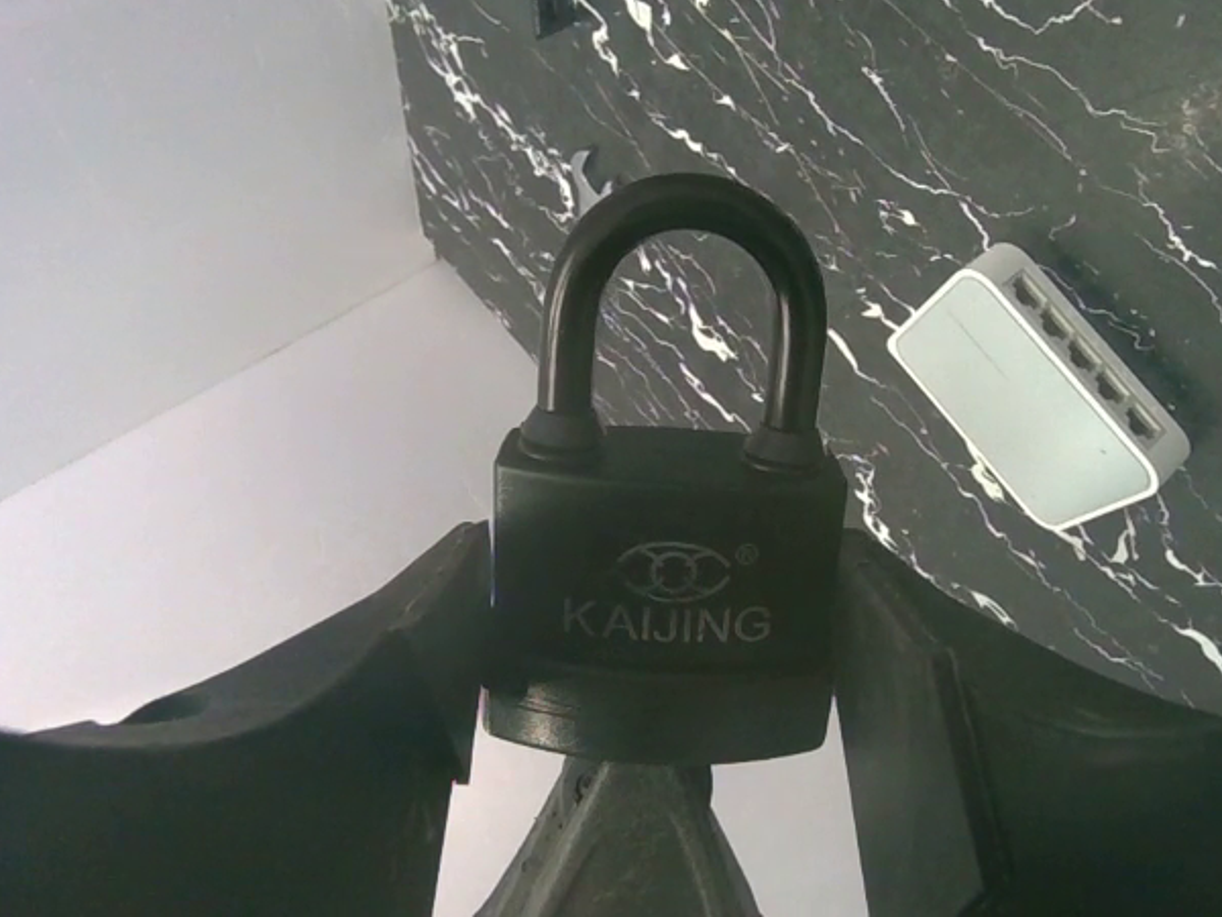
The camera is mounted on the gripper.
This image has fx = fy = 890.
**Jaw opening for the black padlock @ column 662, row 524 in millimetres?**
50 mm

**the depth at the black padlock @ column 662, row 524 in millimetres?**
126 mm

**What is the maximum extent of the black padlock @ column 662, row 524 in millimetres?**
89 mm

